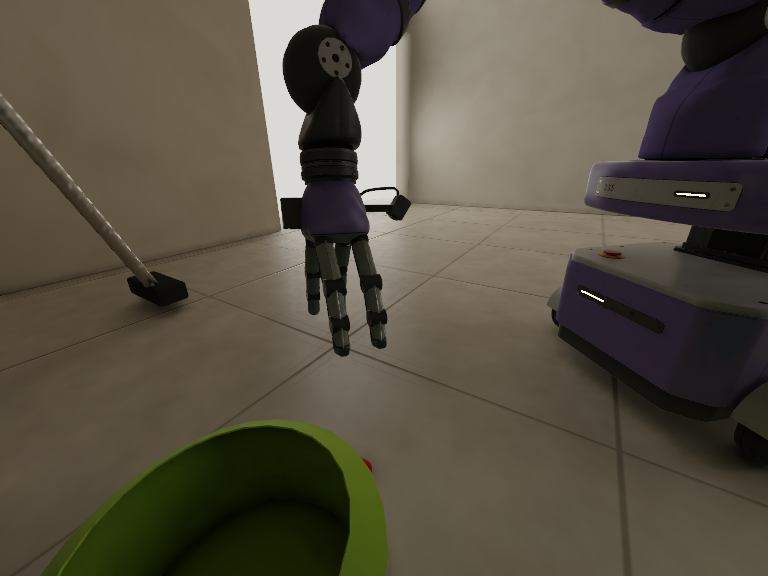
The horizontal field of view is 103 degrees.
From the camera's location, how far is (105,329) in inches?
35.17

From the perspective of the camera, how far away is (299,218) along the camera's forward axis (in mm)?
313

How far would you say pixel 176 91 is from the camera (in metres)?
1.468

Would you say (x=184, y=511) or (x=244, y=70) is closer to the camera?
(x=184, y=511)

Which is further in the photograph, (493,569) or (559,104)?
(559,104)

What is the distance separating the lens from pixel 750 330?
16.40 inches

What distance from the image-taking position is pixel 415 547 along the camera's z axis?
0.378 metres

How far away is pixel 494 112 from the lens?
8.950 ft

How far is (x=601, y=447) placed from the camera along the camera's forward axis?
1.653ft

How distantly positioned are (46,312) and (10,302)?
230mm

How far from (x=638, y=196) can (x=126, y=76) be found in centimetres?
186.9

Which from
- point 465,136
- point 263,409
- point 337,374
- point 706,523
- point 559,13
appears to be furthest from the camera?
point 465,136

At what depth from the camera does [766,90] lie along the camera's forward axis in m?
0.392

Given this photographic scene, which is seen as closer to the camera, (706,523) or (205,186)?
(706,523)

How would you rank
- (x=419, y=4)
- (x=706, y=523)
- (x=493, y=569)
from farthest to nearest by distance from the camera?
(x=706, y=523)
(x=493, y=569)
(x=419, y=4)

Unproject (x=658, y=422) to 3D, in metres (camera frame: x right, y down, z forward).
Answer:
(0.492, 0.241, 0.549)

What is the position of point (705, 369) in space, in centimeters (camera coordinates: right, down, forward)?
(47.8, 12.1, 45.6)

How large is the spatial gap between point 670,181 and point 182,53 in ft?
6.430

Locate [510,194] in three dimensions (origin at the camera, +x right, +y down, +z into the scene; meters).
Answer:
(1.186, -0.876, 2.876)

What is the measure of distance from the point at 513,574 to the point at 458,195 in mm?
3129

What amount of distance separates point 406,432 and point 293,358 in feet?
1.125

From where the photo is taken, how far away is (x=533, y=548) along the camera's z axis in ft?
1.229

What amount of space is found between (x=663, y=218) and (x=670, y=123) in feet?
0.488
